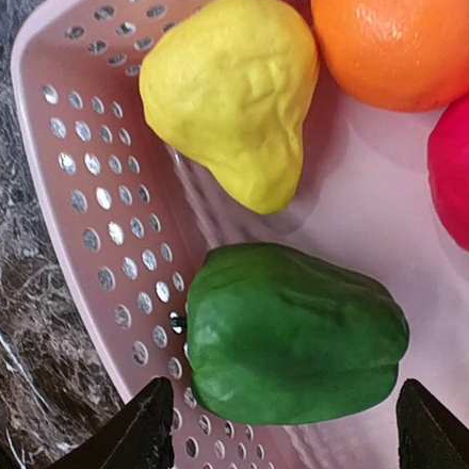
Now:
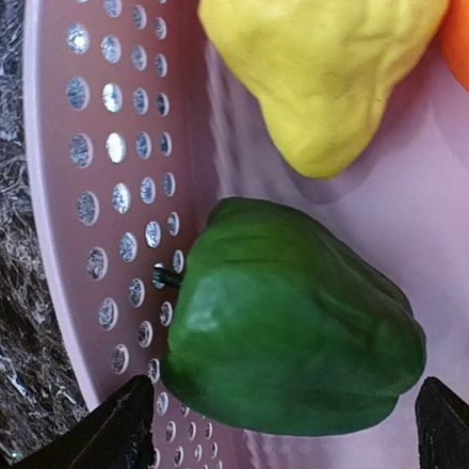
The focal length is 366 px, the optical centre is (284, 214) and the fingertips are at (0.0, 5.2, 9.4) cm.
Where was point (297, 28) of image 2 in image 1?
[208, 111]
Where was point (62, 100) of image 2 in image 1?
[69, 209]
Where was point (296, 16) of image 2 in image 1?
[204, 103]
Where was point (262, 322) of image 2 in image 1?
[247, 324]
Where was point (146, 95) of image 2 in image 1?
[128, 190]
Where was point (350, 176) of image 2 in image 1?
[302, 202]
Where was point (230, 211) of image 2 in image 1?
[213, 256]
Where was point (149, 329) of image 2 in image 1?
[178, 364]
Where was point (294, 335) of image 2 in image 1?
[273, 328]
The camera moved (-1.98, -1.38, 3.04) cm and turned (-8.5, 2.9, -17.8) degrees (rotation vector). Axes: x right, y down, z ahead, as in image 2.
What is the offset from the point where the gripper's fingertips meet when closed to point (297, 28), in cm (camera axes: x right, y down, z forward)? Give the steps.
In image 1: (208, 111)
Lens distortion: significant, but it mostly cancels in the depth
Corrected for the turn = (208, 111) rotated by (8.5, -2.9, 17.8) degrees = (230, 26)
Disparity in x = 230 - 297 = -67 px
Pixels from centre = 230 - 284 = -54 px
Depth = (focal length × move right - pixels from centre × move ahead) / disparity = (366 × (-1.98) - (-54) × 3.04) / (-67) = (-724.68 - (-164.16)) / (-67) = -560.52 / (-67) = 8.4 cm
Right of the camera ≈ 0.3 cm
Down from the camera ≈ -4.7 cm
From the fingertips = (right, down, depth) - fingertips = (0.3, -4.7, 8.4) - (0.0, 5.2, 9.4) = (0.3, -9.9, -1.0) cm
Would the fingertips close on that exact spot? no
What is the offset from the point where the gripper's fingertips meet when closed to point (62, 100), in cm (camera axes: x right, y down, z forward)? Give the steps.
In image 1: (69, 209)
Lens distortion: too large to triangulate
Depth by eye ≈ 7.5 cm
Right of the camera ≈ -5.4 cm
Down from the camera ≈ -2.8 cm
From the fingertips = (right, down, depth) - fingertips = (-5.4, -2.8, 7.5) - (0.0, 5.2, 9.4) = (-5.4, -8.0, -1.9) cm
Would the fingertips close on that exact spot? no
